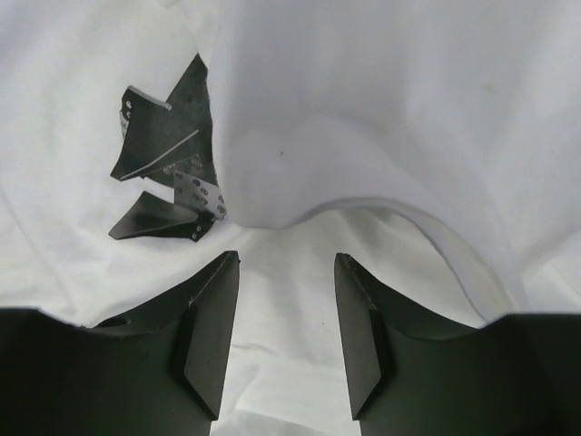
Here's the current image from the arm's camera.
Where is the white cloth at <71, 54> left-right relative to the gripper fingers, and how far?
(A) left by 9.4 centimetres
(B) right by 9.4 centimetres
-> A
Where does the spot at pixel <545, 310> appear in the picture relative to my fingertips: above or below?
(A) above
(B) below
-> B
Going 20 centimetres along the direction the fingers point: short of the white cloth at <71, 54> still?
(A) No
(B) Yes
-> A
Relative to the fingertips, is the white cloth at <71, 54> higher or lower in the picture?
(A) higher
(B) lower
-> A
